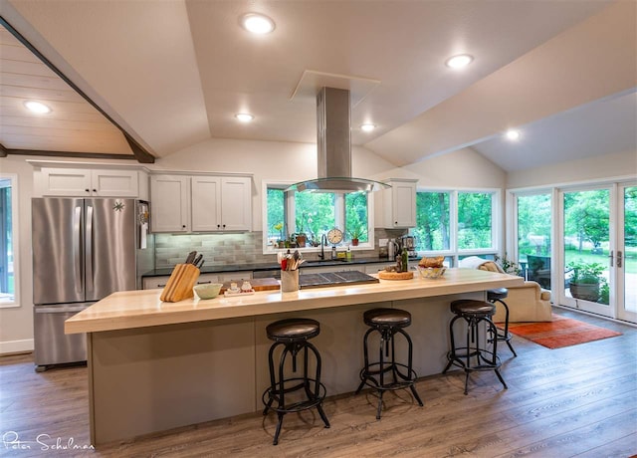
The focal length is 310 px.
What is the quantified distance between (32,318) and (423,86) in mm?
5261

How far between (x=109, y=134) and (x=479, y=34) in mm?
4046

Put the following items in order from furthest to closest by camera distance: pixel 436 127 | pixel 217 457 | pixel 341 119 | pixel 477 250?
1. pixel 477 250
2. pixel 436 127
3. pixel 341 119
4. pixel 217 457

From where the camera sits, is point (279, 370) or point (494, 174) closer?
point (279, 370)

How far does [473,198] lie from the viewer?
628 centimetres

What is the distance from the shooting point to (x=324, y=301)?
2.34 meters

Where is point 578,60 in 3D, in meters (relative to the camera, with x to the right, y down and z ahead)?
(2.14, -1.39, 2.55)

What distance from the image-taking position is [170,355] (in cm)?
228

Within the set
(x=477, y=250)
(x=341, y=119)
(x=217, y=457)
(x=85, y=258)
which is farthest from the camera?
(x=477, y=250)

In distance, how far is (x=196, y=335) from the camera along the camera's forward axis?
2.33 metres

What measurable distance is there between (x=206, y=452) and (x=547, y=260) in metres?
6.22

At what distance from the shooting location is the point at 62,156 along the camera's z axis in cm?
391

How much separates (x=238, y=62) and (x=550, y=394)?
3819 millimetres

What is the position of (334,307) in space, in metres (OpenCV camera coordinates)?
(0.14, 0.67, 2.67)

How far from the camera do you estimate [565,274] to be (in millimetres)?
5465

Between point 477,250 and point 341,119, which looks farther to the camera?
point 477,250

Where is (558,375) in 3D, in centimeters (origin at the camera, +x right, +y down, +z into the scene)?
(233, 143, 301)

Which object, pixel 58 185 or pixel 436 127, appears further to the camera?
pixel 436 127

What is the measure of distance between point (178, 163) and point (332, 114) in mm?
2591

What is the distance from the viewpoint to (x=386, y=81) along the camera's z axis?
2.79 meters

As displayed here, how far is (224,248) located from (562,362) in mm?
4340

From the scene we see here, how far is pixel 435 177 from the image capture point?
585cm

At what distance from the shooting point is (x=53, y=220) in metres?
3.36
